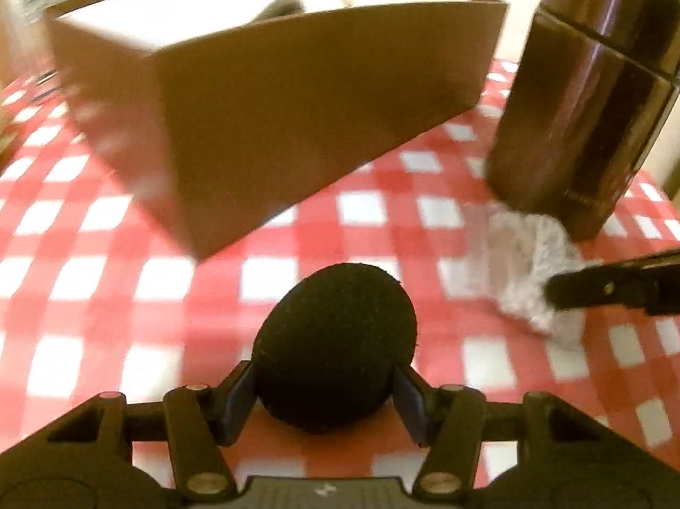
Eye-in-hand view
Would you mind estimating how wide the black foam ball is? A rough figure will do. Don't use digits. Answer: fifty millimetres
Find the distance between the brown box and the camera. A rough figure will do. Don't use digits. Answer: one hundred fifty-seven millimetres
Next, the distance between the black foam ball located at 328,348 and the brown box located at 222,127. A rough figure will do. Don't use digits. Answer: one hundred one millimetres
